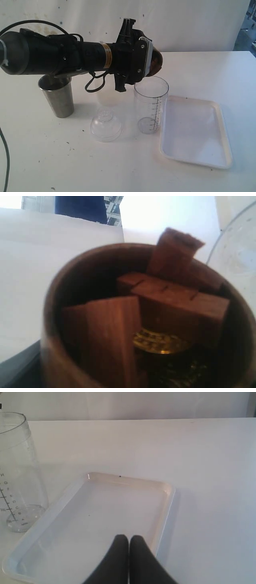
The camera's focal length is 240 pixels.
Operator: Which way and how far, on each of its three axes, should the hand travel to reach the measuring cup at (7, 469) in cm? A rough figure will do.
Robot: left 13 / up 0 / forward 17
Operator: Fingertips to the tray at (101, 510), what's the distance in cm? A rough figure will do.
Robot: 25
